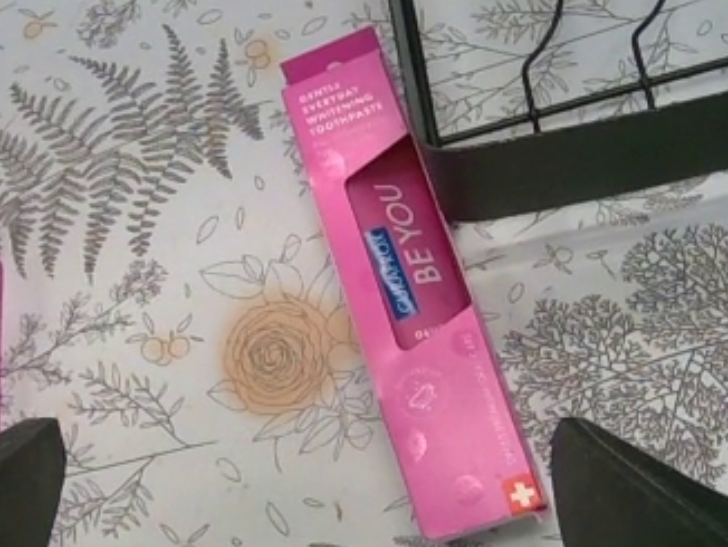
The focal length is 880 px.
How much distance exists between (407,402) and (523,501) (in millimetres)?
44

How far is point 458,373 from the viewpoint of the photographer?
0.260 meters

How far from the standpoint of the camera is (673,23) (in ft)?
1.033

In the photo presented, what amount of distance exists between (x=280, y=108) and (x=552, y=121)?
0.333ft

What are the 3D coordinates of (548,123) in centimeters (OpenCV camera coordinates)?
(6.4, -5.2, 31.3)

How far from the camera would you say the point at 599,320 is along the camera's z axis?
289 mm

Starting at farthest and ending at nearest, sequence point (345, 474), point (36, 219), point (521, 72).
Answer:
1. point (36, 219)
2. point (521, 72)
3. point (345, 474)

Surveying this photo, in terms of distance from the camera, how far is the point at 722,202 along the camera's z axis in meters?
0.293

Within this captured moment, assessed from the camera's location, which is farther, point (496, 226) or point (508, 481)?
point (496, 226)

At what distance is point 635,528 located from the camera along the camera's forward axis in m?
0.111

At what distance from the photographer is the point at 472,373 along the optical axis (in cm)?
25.9

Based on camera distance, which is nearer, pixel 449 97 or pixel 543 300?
pixel 543 300

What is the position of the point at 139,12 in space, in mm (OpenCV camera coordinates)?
(-94, -109, 368)

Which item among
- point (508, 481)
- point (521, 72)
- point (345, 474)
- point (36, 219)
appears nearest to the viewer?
point (508, 481)

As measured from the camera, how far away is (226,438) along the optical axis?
0.303 meters

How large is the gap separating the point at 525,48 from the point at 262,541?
197 millimetres

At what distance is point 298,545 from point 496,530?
0.215 ft

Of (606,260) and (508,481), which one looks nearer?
(508,481)

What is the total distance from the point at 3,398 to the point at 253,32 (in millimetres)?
173

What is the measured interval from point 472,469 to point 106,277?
16.3cm

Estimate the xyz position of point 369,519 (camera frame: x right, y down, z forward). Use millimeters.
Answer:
(2, 81, 285)

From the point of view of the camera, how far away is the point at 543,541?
272 millimetres

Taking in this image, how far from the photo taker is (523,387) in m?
0.288
